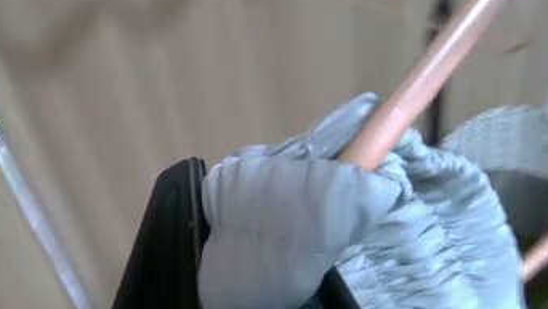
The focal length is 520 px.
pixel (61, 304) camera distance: 29.7 in
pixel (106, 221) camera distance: 29.8 in
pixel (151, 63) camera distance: 27.6 in
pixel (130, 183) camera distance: 29.8 in
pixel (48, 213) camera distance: 27.0 in
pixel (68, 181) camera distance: 27.2 in
